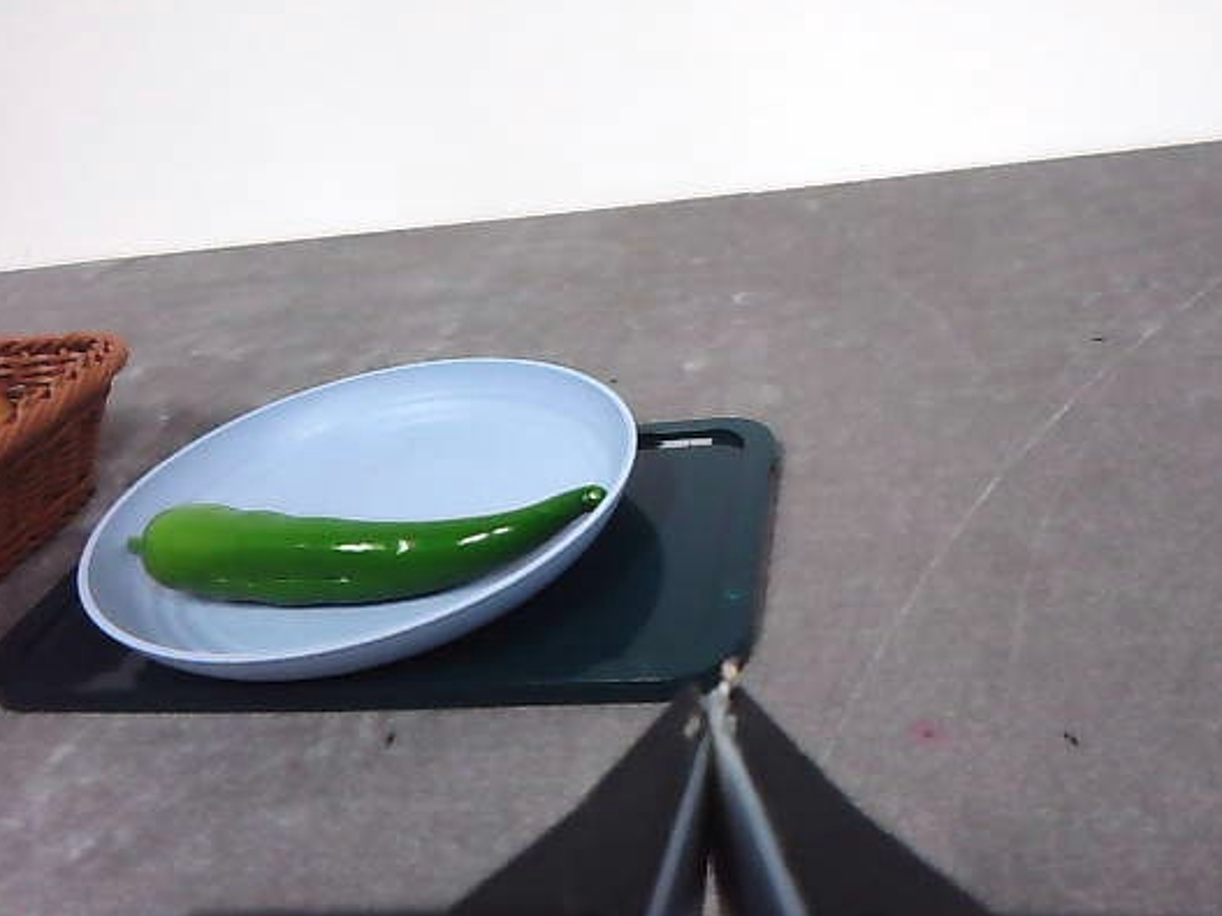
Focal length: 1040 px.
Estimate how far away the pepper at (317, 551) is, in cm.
35.4
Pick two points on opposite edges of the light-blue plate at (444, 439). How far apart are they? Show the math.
Actual size ≈ 18.8 cm
Opposite edges: (85, 604), (633, 440)
Apparent size = sqrt((633 - 85)^2 + (604 - 440)^2) = 572 px
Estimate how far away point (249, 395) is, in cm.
54.7
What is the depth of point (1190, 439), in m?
0.388
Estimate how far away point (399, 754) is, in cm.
31.0
